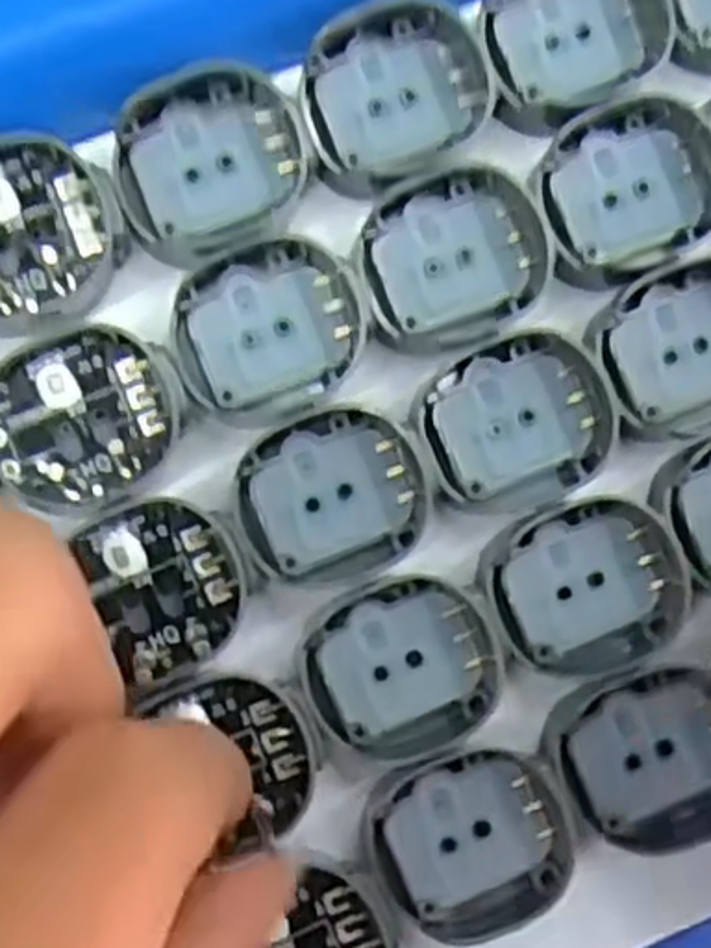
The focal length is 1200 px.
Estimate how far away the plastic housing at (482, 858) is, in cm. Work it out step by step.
Edge pixels: (387, 889), (559, 803)
Real size ≈ 2.7 cm
Apparent size = √((559 − 387)² + (889 − 803)²) = 192 px
Depth = focal length × real size / apparent size = 1200 × 2.7 / 192 = 16.9 cm
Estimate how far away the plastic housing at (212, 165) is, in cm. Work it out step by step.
Edge pixels: (206, 64), (206, 262)
Real size ≈ 2.9 cm
Apparent size = 262 − 64 = 198 px
Depth = focal length × real size / apparent size = 1200 × 2.9 / 198 = 17.6 cm
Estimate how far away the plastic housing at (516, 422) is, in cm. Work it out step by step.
Edge pixels: (423, 421), (610, 421)
Real size ≈ 2.8 cm
Apparent size = 610 − 423 = 187 px
Depth = focal length × real size / apparent size = 1200 × 2.8 / 187 = 18.0 cm
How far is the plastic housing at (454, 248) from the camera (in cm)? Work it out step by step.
Edge pixels: (362, 259), (547, 259)
Real size ≈ 2.8 cm
Apparent size = 547 − 362 = 185 px
Depth = focal length × real size / apparent size = 1200 × 2.8 / 185 = 18.2 cm
